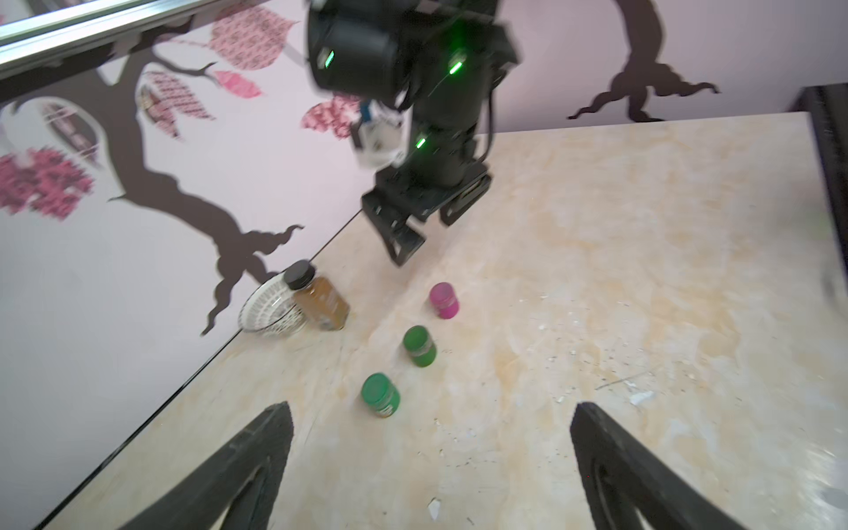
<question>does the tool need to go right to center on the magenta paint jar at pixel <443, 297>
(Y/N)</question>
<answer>Y</answer>
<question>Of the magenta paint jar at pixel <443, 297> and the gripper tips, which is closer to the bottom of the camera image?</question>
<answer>The gripper tips are nearer the bottom of the camera image than the magenta paint jar at pixel <443, 297>.</answer>
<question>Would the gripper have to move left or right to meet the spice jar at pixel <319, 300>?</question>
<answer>Easy: left.</answer>
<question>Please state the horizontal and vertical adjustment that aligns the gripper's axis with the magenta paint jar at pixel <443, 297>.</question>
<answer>You'd move 20 mm right and 131 mm down.</answer>
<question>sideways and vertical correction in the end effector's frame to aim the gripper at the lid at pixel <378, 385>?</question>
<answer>You'd move 53 mm left and 176 mm down.</answer>
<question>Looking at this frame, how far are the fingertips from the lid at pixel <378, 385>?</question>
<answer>247 mm from the fingertips.</answer>
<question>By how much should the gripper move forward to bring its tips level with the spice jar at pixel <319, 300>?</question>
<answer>About 276 mm.</answer>
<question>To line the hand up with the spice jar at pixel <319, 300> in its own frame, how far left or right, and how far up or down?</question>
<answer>Go 149 mm left and 152 mm down.</answer>
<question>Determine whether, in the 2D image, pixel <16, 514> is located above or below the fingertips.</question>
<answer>Pixel <16, 514> appears below the fingertips in the 2D image.</answer>
